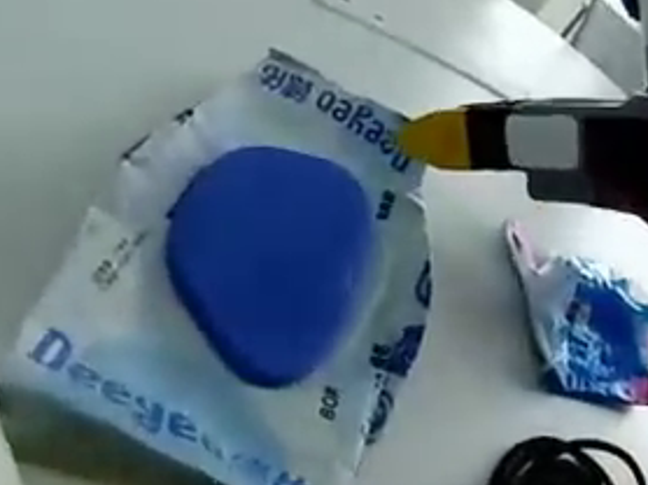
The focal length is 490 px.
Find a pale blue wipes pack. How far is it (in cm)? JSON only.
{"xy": [110, 346], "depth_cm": 13.3}
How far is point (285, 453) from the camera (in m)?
0.14
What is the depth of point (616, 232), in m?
0.36
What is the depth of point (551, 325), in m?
0.22
